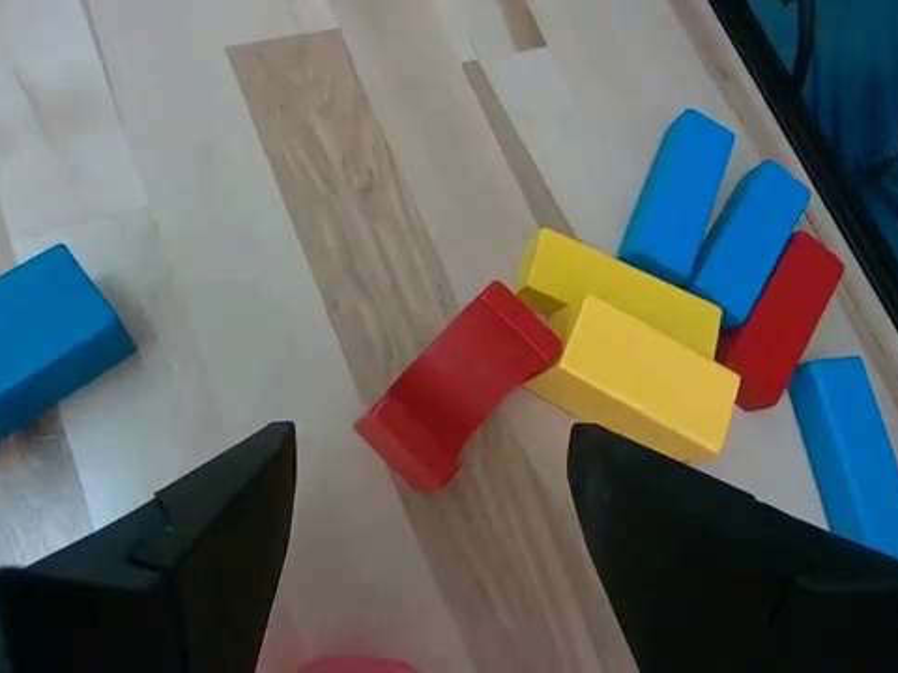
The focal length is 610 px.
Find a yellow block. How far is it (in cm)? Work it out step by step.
Pixel: (633, 356)
Opposite edges: (564, 346), (726, 431)
Size in the image = √((726 − 564)² + (431 − 346)²) = 183 px
Actual size ≈ 6.0 cm
Depth = focal length × actual size ÷ size in the image = 610 × 6.0 ÷ 183 = 20.0 cm
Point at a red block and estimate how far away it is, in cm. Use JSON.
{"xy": [451, 382], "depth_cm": 19.8}
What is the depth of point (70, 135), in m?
0.202
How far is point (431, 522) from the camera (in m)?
0.194
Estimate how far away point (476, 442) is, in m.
0.205
